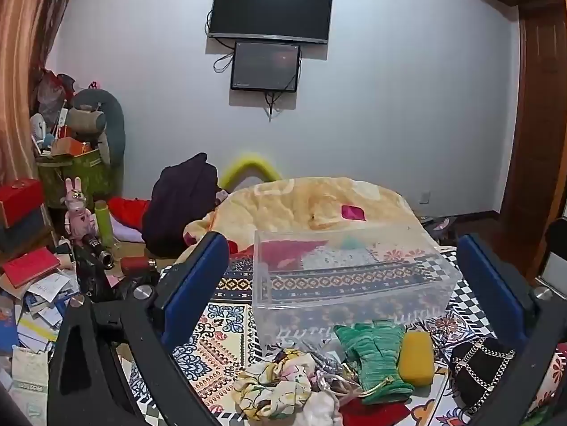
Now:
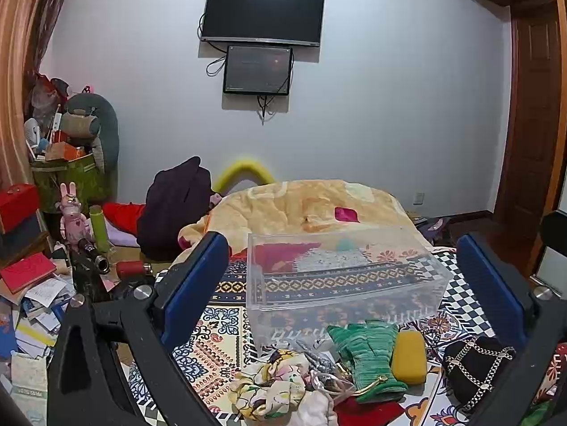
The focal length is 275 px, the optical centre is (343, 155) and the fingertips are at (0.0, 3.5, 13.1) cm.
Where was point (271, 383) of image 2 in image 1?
[276, 383]
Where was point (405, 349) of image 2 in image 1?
[412, 349]
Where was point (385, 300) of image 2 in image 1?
[392, 299]
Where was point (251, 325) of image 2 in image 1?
[256, 324]
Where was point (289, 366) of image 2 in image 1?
[295, 366]
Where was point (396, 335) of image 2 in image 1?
[403, 336]
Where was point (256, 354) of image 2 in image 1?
[261, 353]
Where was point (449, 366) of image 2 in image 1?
[456, 367]
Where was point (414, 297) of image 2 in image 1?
[421, 297]
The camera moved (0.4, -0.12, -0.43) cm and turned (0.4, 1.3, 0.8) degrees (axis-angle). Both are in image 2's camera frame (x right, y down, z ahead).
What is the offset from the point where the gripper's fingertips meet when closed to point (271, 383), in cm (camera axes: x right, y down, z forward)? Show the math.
Same point in image 1: (276, 383)
Lens distortion: too large to triangulate
Depth ≈ 18.7 cm
Right of the camera ≈ -6.8 cm
Down from the camera ≈ 21.6 cm
From the fingertips = (right, down, depth) - fingertips = (-6.8, 21.6, 18.7) - (0.0, 3.5, 13.1) = (-6.8, 18.1, 5.6) cm
Between the fingers? no
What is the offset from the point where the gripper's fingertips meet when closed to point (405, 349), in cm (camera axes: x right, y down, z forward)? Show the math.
Same point in image 1: (412, 349)
Lens distortion: too large to triangulate
Depth ≈ 23.5 cm
Right of the camera ≈ 6.5 cm
Down from the camera ≈ 20.6 cm
From the fingertips = (right, down, depth) - fingertips = (6.5, 20.6, 23.5) - (0.0, 3.5, 13.1) = (6.5, 17.1, 10.4) cm
Between the fingers? no
